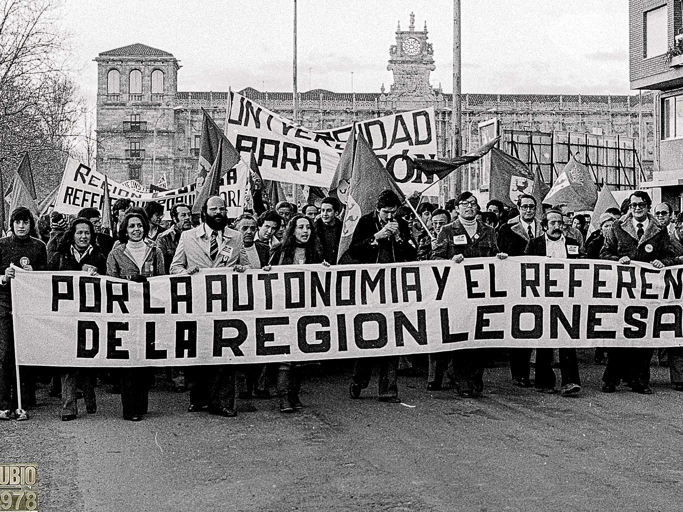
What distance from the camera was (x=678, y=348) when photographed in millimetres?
10432

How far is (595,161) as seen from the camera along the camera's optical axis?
35.3m

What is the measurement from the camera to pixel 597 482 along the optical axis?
668 centimetres

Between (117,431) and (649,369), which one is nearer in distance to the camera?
(117,431)

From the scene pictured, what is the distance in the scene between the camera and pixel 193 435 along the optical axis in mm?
8391

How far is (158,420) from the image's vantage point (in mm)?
9047

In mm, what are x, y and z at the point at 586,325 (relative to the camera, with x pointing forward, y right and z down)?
(10215, 2204, 626)

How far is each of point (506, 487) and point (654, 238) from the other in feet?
15.1

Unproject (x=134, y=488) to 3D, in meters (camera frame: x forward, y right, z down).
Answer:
(6.74, -1.22, 1.37)

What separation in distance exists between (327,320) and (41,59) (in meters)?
21.5

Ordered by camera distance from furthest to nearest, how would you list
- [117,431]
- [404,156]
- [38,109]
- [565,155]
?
1. [565,155]
2. [38,109]
3. [404,156]
4. [117,431]

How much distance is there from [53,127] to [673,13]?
779 inches

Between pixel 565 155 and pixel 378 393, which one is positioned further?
pixel 565 155

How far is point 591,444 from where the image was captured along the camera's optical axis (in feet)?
25.6

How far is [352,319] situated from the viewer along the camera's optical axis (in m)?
9.86

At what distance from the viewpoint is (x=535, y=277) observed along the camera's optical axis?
33.4 feet

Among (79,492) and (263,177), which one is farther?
(263,177)

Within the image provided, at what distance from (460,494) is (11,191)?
12609 millimetres

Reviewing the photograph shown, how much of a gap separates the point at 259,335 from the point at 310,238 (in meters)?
0.98

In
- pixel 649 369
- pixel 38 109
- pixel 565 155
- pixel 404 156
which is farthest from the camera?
pixel 565 155

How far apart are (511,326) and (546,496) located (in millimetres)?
3818

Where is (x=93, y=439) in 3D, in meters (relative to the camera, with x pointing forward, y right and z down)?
(8.33, -1.80, 1.34)

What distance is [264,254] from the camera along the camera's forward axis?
11.0 metres
